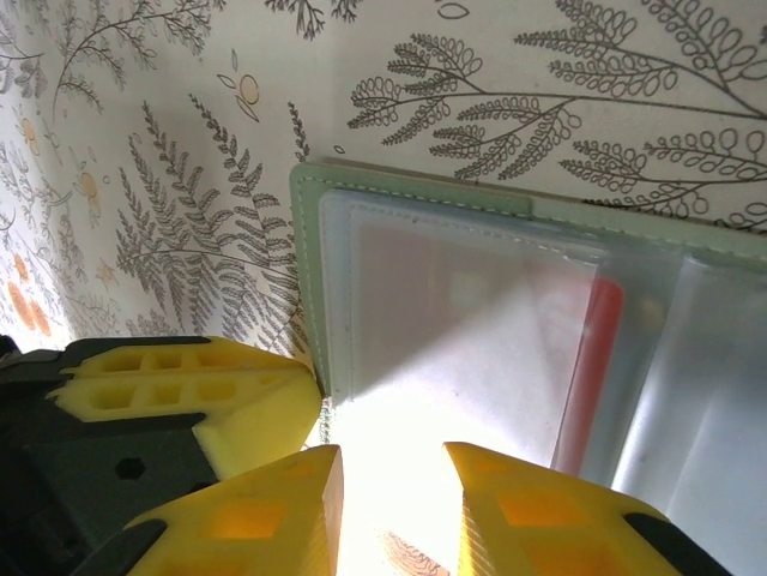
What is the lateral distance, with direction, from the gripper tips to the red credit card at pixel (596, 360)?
Right by 3.6 centimeters
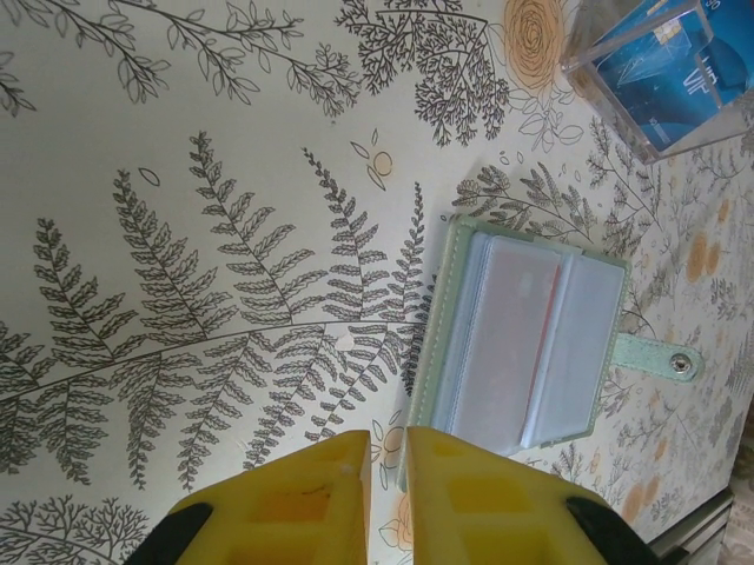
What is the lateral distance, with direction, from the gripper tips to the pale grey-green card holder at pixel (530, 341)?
Right by 6.4 centimeters
